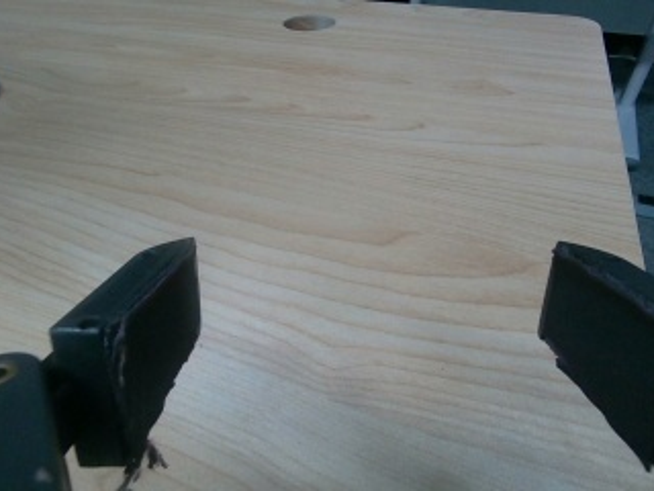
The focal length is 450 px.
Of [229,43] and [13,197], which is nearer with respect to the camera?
[13,197]

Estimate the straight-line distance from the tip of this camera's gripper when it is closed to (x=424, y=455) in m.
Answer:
0.06

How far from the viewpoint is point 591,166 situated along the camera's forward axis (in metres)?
0.23

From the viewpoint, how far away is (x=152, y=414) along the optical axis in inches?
2.95

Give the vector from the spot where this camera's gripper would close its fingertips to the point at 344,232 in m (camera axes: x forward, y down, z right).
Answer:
(0.085, -0.012, -0.001)

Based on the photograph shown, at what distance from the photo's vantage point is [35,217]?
0.688ft

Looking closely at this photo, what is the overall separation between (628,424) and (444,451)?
0.06 meters

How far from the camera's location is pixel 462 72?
0.32 metres

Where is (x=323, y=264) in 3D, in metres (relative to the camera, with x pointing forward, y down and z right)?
(0.183, 0.008, -0.001)

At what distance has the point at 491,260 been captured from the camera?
18.1 centimetres

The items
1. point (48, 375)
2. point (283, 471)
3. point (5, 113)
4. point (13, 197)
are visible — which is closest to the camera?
point (48, 375)

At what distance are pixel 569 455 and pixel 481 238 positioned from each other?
92mm

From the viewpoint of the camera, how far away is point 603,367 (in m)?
0.08

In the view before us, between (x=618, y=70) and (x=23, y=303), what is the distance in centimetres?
212.0

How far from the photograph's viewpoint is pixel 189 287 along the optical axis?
0.290 ft

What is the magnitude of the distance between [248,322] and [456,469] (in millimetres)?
83

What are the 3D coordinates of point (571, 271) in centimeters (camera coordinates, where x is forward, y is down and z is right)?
(8.6, 0.5, 4.7)

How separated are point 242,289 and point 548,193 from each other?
152 millimetres

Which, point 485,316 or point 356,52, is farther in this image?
point 356,52

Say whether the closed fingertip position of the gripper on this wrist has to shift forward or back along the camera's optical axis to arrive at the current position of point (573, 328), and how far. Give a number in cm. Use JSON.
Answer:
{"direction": "back", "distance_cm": 2.6}

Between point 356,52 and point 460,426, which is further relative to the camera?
point 356,52

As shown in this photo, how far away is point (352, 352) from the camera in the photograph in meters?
0.15

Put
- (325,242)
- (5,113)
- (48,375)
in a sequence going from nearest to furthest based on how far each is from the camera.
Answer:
(48,375) < (325,242) < (5,113)

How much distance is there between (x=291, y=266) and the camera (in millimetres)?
182

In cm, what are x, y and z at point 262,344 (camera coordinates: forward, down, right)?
(15.5, 3.5, -2.2)

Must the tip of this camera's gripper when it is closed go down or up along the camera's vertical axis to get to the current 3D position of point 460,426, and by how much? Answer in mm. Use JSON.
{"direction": "down", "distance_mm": 47}

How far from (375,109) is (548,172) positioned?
4.39 inches
